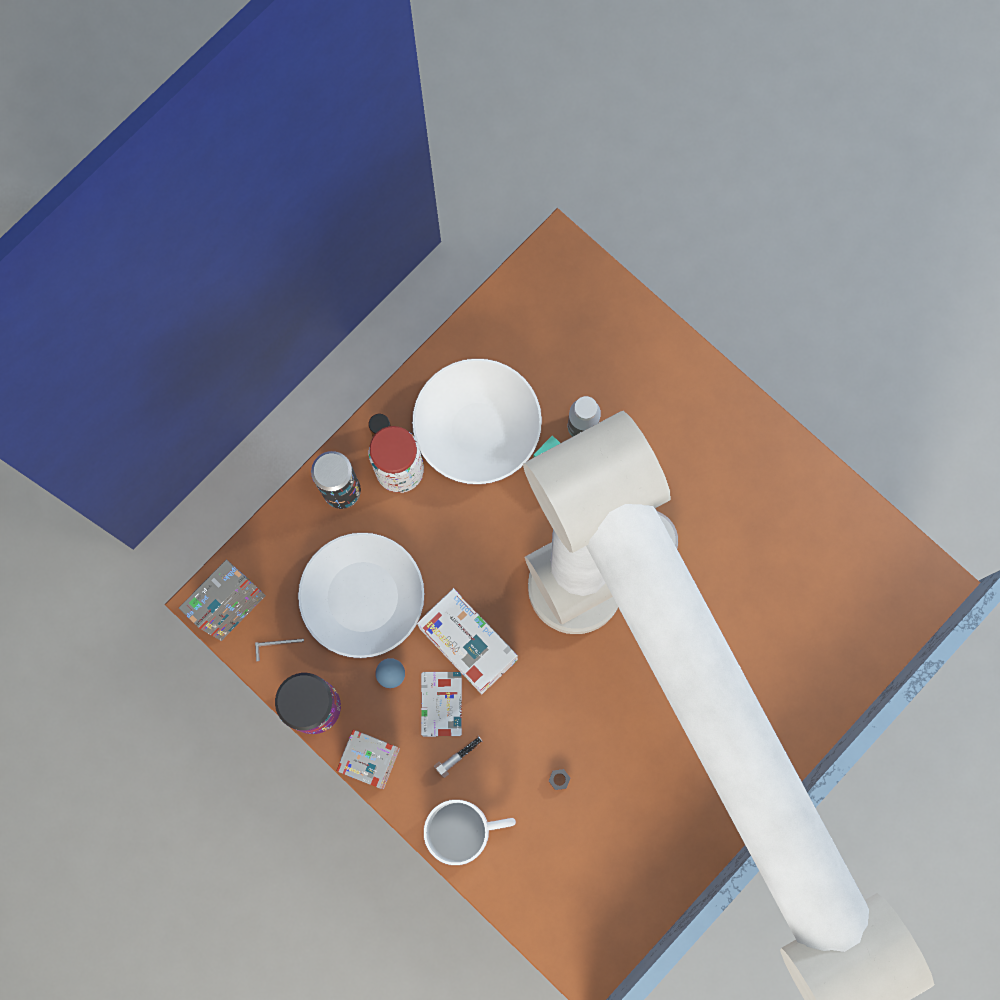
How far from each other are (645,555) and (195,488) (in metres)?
1.590

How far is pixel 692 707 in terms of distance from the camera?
4.861 ft

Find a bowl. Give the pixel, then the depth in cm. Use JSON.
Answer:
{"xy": [477, 421], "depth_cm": 221.4}

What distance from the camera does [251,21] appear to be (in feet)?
5.935

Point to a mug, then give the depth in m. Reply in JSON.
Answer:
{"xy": [458, 831], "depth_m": 2.107}

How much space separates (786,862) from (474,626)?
2.310ft

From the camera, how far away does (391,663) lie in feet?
6.951

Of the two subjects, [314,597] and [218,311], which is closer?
[314,597]

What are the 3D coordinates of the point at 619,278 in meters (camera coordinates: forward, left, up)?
(2.256, -0.170, 0.314)

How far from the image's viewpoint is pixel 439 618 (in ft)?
6.861

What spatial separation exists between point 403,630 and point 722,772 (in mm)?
745

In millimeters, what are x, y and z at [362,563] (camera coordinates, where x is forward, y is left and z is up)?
(2177, 188, -87)

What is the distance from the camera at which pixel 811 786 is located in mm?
2010

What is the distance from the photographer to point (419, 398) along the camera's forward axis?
217.7cm

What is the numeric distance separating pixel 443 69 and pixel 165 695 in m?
1.295

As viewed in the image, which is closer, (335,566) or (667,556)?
(667,556)

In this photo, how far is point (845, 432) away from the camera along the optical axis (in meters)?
2.916

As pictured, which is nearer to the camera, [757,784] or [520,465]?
[757,784]

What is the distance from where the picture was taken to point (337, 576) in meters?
2.174
